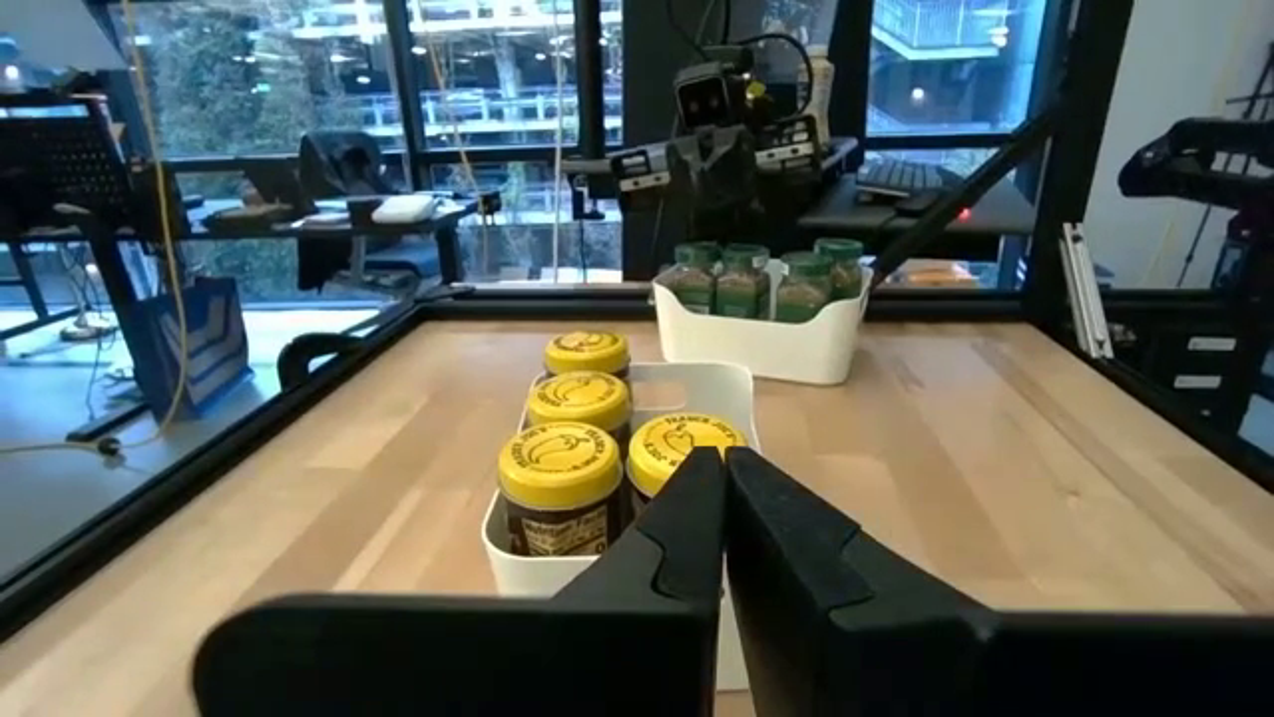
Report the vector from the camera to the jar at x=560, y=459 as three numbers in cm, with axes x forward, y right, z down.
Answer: (25.6, -3.3, 3.7)
